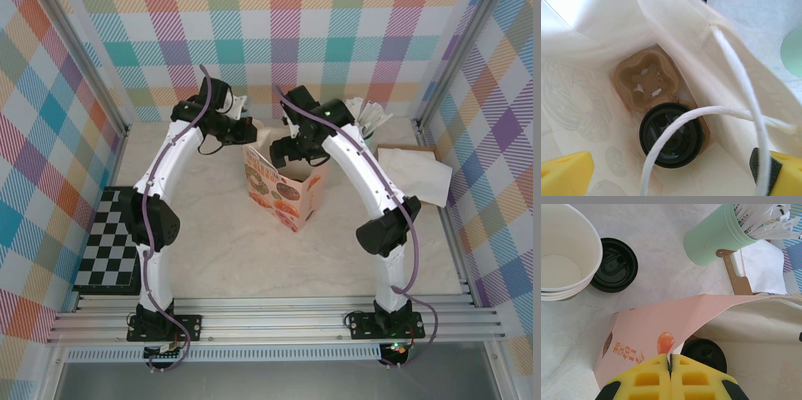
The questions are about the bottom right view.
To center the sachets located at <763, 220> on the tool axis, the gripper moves six inches to the right and three inches up.
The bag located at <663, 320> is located two inches from the end effector's fingertips.
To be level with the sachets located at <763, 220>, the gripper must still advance nine inches.
